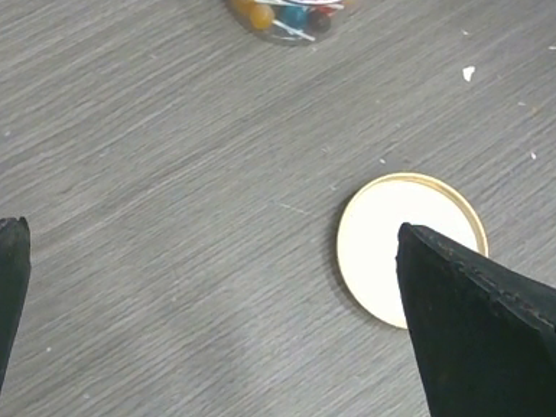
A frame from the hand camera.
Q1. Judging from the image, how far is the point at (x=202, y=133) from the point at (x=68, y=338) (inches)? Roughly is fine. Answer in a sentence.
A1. It comes to 5 inches.

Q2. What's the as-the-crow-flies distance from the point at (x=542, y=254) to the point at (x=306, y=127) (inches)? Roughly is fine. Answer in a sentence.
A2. The distance is about 6 inches.

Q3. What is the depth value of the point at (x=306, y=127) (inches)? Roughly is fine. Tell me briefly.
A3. 14 inches or so.

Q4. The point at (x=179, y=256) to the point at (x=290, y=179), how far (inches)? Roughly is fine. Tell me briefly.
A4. Around 3 inches, point to point.

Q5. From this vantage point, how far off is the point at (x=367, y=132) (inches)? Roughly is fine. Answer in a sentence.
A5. I'd estimate 15 inches.

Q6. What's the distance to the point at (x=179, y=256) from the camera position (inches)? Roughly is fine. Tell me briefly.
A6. Maybe 13 inches.

